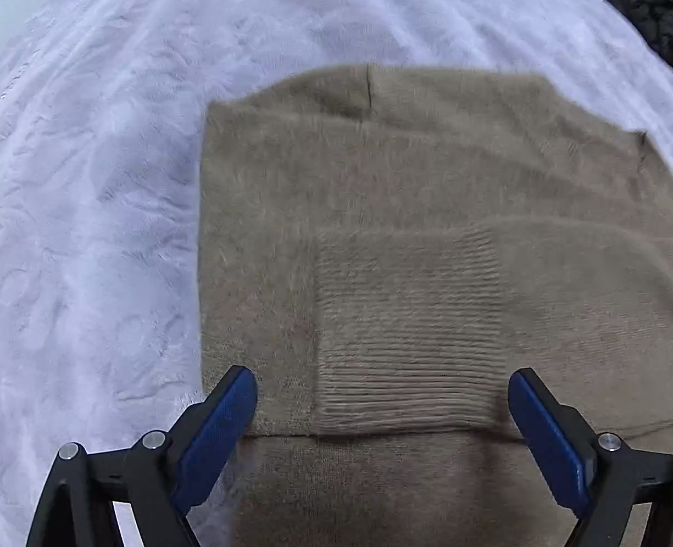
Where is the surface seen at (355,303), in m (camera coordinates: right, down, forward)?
(0.007, 0.012, 0.133)

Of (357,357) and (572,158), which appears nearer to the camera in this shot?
(357,357)

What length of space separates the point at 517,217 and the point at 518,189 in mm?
17

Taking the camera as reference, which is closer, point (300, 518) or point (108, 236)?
point (300, 518)

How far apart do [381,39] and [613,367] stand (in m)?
0.25

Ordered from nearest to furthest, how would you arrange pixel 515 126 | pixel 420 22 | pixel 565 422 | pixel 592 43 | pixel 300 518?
pixel 565 422
pixel 300 518
pixel 515 126
pixel 420 22
pixel 592 43

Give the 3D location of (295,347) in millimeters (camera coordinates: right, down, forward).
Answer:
(-16, 28, 126)

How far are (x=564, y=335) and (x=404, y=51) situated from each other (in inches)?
7.63

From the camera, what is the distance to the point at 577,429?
64 millimetres

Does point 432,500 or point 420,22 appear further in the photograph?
point 420,22

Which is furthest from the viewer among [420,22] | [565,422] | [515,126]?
[420,22]

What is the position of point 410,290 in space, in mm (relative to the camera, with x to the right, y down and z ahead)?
(30, 7, 136)

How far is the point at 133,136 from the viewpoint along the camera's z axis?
15.2cm

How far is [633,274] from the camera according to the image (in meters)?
0.15

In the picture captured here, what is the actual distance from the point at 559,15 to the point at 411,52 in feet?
0.87

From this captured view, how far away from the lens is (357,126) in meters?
0.16

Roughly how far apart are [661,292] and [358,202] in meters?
0.20

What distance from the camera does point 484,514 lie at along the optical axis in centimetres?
10.6

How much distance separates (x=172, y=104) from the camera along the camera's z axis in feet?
0.53

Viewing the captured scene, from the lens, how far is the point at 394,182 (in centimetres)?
15.0

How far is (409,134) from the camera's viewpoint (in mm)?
157

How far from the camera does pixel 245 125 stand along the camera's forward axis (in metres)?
0.16
